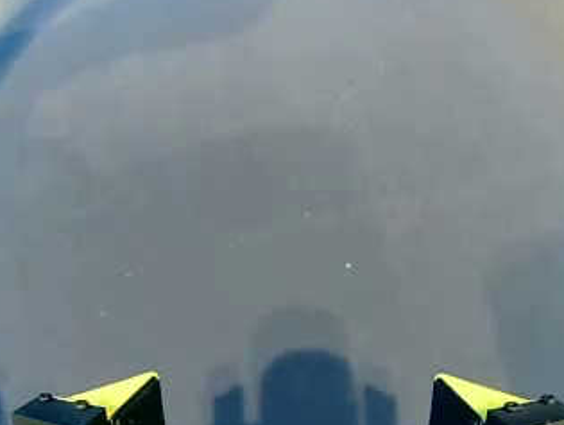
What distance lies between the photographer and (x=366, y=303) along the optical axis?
0.842ft

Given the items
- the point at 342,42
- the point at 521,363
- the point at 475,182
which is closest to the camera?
the point at 521,363

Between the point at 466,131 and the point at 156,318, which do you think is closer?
the point at 156,318

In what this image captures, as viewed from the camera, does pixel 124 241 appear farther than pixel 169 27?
No

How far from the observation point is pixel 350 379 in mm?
240

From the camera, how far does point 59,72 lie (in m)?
0.351

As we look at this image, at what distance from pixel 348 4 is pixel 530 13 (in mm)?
247

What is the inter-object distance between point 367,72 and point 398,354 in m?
0.242

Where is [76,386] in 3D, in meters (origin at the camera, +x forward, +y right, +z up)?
(0.245, -0.166, -0.134)

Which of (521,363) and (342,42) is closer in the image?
(521,363)

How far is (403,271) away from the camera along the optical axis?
0.863 ft

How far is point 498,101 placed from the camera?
0.310 m

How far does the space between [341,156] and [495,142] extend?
144 millimetres

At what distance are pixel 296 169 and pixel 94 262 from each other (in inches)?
7.07

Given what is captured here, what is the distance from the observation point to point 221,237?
278 mm

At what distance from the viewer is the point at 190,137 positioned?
30.9 cm

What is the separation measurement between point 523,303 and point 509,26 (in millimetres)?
320

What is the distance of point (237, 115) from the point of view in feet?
1.027

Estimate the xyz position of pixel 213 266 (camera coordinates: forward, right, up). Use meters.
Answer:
(0.271, -0.050, -0.039)

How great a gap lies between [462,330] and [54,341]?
12.72 inches

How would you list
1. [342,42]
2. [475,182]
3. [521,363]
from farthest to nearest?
1. [342,42]
2. [475,182]
3. [521,363]

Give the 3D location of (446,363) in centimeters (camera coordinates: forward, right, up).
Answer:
(23.9, 11.9, -10.8)

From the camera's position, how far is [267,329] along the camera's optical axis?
25.5 centimetres
